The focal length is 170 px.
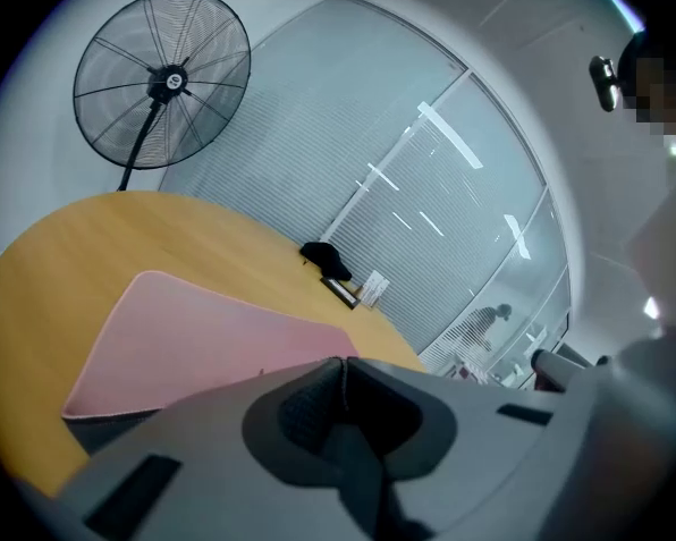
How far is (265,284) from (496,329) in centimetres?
169.2

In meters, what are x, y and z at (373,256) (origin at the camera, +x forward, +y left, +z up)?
(0.838, -0.177, 0.068)

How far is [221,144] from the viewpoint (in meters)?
0.616

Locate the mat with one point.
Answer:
[193,340]

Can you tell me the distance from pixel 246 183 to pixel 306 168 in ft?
0.929

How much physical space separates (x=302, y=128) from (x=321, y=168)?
0.207 meters

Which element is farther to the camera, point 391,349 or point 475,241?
point 475,241

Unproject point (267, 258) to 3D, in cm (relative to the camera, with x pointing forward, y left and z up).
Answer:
(42.9, 18.5, 3.4)

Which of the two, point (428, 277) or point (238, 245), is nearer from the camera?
point (238, 245)

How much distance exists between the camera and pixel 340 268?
0.720 m

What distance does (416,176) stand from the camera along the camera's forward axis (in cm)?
72.4

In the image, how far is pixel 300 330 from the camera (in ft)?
0.891

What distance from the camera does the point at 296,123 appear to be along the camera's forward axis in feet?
2.047

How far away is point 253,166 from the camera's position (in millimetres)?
670

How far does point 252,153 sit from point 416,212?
32.24 inches

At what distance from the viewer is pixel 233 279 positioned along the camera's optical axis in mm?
268

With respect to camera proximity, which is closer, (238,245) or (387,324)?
(238,245)

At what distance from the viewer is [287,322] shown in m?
0.267
